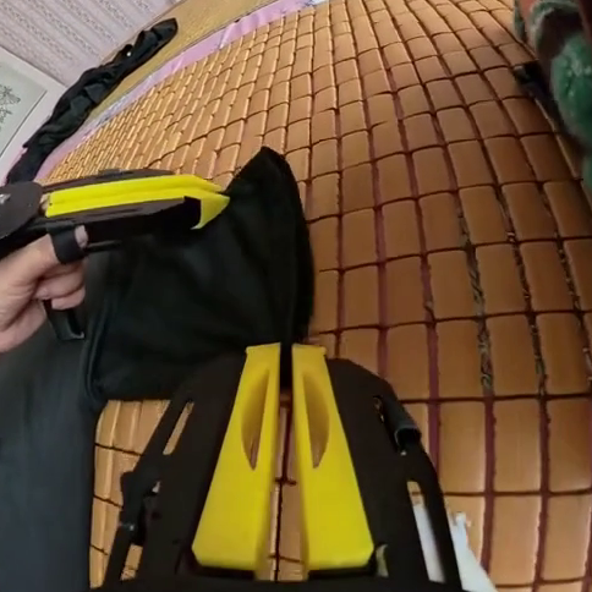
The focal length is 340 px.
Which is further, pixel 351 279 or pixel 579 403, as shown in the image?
pixel 351 279

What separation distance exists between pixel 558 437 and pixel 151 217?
226mm

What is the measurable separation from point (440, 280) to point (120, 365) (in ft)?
0.712

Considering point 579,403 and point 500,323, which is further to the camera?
point 500,323

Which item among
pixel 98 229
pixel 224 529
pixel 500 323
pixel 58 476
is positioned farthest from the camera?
pixel 58 476

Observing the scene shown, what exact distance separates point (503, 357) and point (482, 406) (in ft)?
0.075

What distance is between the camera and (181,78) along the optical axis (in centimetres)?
48.0

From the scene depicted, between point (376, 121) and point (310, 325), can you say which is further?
point (376, 121)

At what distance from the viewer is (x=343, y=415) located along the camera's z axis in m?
0.084

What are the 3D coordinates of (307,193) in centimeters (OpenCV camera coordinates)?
(0.8, -6.8, 22.5)

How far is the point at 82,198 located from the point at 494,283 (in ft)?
0.732

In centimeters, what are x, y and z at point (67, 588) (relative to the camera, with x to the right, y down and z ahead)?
(-18.2, 22.4, 16.8)

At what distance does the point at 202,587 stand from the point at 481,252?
0.554ft

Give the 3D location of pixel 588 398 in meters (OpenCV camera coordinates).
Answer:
(0.120, 0.036, 0.105)

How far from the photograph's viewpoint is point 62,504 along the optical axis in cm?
20.4

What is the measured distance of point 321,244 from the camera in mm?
201

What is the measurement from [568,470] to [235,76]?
0.464m

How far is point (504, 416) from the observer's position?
4.68 inches

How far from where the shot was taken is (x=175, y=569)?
0.046m

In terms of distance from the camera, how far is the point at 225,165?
28.5 cm

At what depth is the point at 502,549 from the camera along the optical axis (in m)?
0.095

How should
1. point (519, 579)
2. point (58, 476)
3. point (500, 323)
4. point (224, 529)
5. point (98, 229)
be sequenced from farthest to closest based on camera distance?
point (58, 476) → point (98, 229) → point (500, 323) → point (519, 579) → point (224, 529)

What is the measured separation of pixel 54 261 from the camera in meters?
0.164
